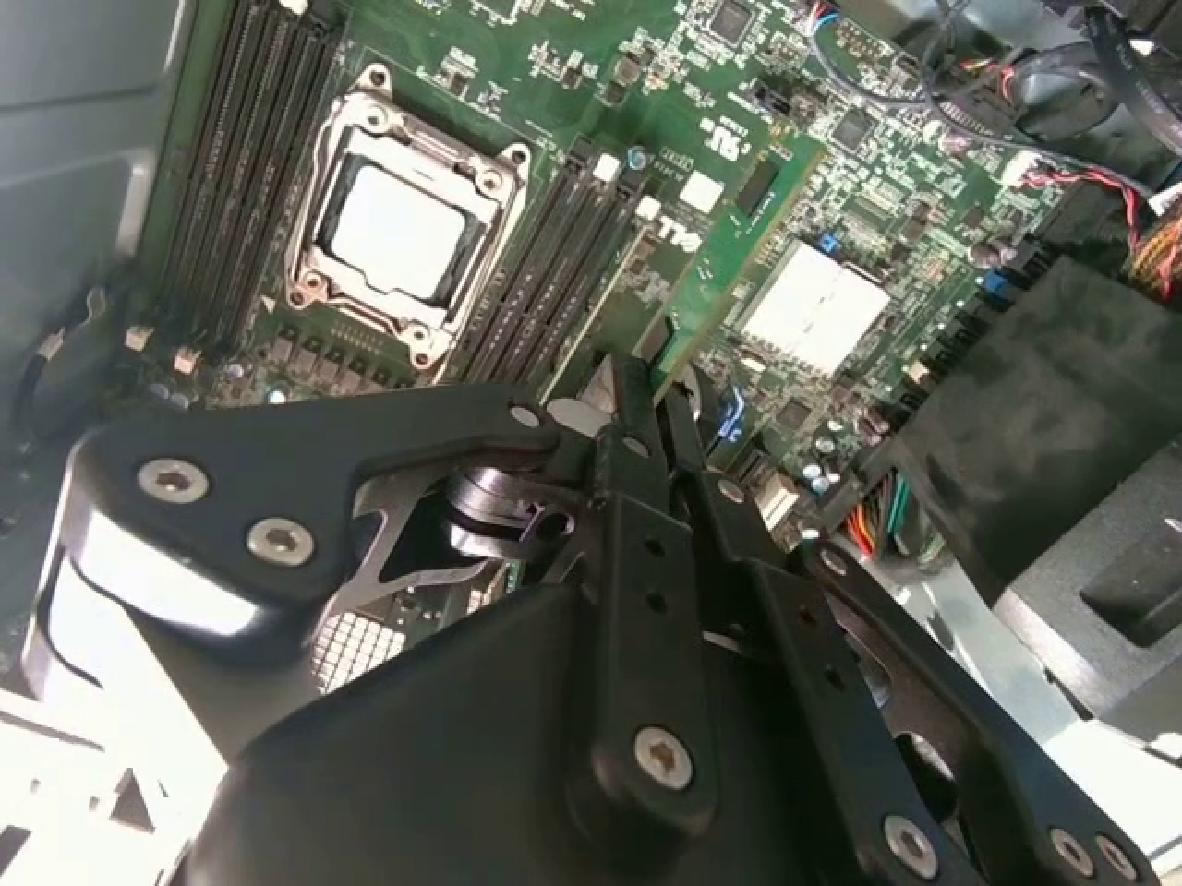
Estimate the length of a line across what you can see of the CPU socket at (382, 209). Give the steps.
True span ≈ 7.6 cm
Endpoints: (312, 174), (495, 266)
Apparent span = √((495 - 312)² + (266 - 174)²) = 205 px
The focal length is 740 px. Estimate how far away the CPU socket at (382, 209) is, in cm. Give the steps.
Distance from the camera = focal length × true span / apparent span = 740 × 7.6 / 205 = 27.4 cm
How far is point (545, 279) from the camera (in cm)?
29.3
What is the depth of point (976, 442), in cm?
25.6
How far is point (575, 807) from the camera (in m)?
0.064
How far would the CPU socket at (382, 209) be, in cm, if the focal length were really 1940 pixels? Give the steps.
Distance from the camera = focal length × true span / apparent span = 1940 × 7.6 / 205 = 71.9 cm
